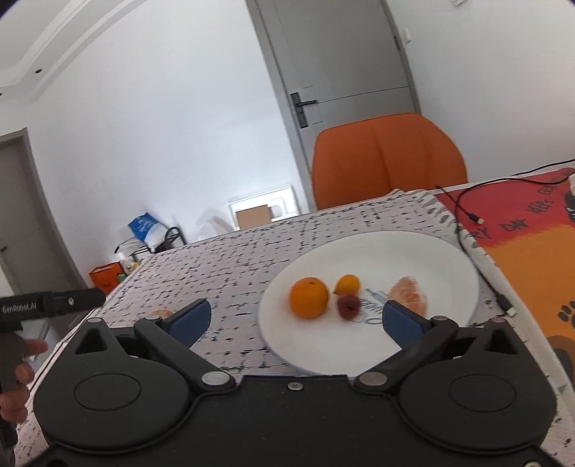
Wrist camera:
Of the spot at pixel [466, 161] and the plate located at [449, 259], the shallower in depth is the plate located at [449, 259].
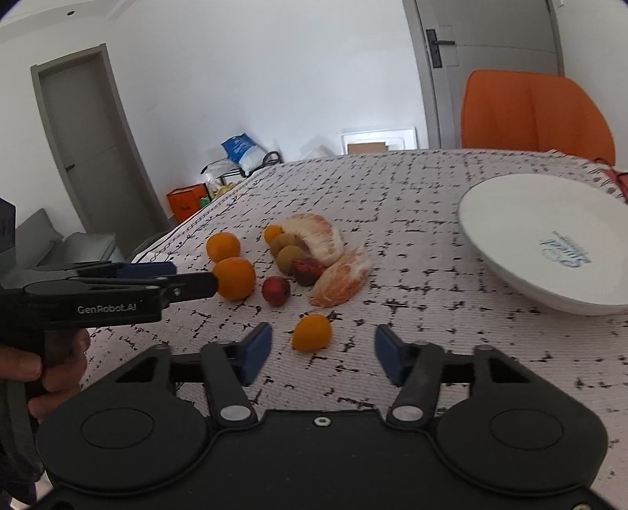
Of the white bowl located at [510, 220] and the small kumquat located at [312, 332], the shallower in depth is the small kumquat.
